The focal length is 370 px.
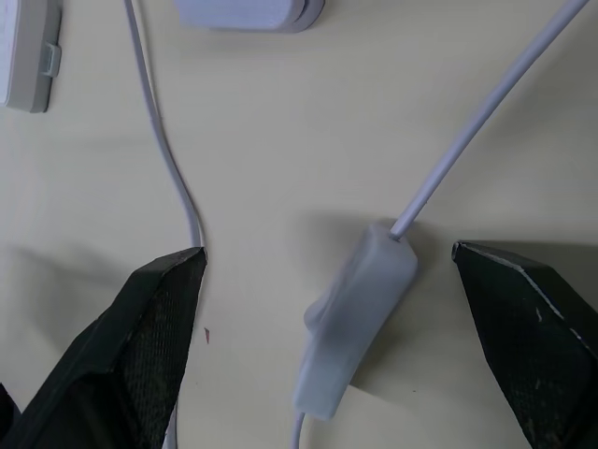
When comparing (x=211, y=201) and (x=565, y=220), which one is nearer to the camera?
(x=565, y=220)

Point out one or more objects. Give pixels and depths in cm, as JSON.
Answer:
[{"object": "switch", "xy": [355, 323], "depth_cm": 9.8}]

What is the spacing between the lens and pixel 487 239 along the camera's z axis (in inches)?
3.85

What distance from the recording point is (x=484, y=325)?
0.274 ft

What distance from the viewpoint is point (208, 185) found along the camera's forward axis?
0.171 m

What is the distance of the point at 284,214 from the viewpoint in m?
0.141

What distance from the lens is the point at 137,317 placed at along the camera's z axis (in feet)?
0.208

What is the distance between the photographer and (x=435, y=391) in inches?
4.11

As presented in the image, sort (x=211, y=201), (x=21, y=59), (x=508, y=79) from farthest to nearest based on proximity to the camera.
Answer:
(x=21, y=59) → (x=211, y=201) → (x=508, y=79)

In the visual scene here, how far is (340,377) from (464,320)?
0.038 metres

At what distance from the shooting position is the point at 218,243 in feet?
0.544

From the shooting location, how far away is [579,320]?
61 mm

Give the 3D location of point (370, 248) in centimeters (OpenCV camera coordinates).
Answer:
(2.0, 0.6, 9.5)

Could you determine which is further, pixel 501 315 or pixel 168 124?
pixel 168 124

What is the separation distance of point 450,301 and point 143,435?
82 millimetres

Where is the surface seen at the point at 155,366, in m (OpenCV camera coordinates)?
(-0.026, 0.027, 0.069)

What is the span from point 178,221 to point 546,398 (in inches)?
6.30

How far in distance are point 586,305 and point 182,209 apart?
16.0 cm
